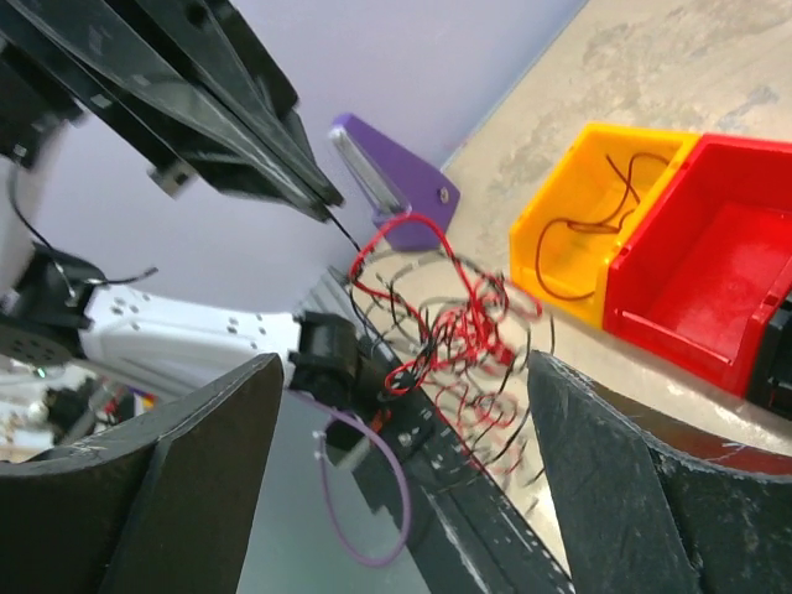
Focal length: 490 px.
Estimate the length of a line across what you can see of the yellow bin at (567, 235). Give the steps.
Real size ≈ 18.2 cm
Edges: (544, 300), (633, 127)
Size in pixels = √((633 − 544)² + (300 − 127)²) = 195 px
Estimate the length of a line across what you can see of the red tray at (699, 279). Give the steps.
Real size ≈ 18.0 cm
Edges: (665, 358), (760, 141)
Size in pixels = √((760 − 665)² + (358 − 141)²) = 237 px
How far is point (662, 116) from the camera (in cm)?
54.1
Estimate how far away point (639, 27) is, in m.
0.633
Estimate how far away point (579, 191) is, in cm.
51.9
